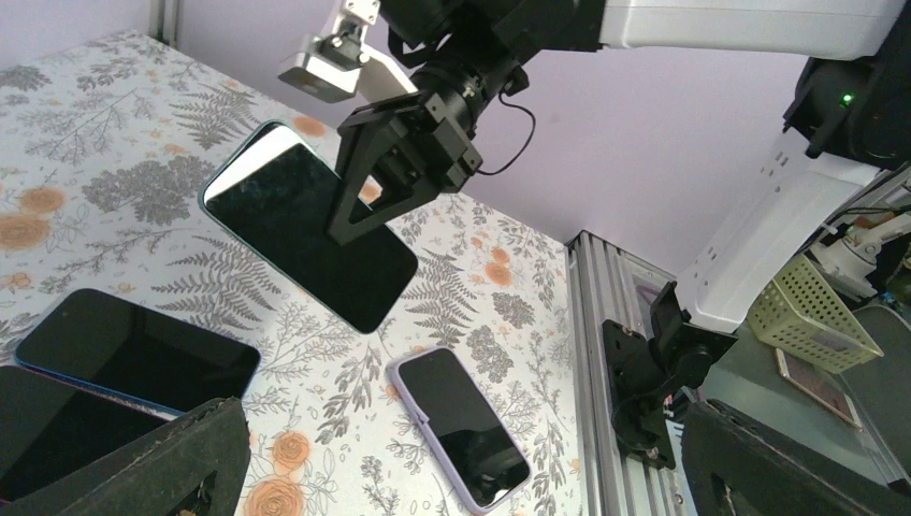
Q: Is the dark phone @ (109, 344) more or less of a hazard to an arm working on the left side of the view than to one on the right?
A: More.
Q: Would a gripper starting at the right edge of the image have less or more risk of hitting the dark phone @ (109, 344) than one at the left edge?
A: Less.
